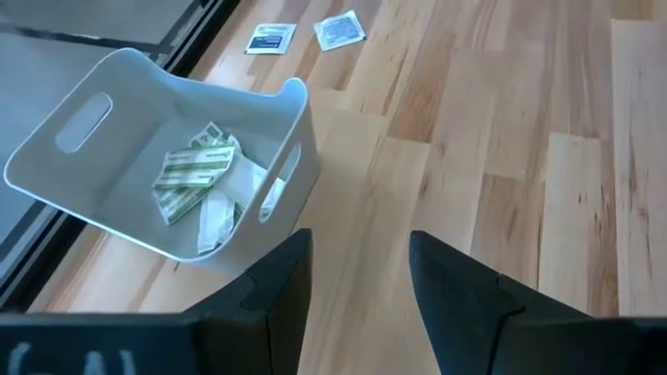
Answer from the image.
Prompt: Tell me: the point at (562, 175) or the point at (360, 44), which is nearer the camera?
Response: point at (562, 175)

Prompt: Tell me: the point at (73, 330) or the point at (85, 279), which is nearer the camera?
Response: point at (73, 330)

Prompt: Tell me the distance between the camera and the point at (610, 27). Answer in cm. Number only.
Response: 31.0

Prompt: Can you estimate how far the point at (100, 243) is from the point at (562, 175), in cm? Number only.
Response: 37.9

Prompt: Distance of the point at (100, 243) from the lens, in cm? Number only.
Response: 28.9

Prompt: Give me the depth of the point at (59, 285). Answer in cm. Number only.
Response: 27.5

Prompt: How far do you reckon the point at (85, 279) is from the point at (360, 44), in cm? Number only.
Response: 33.5

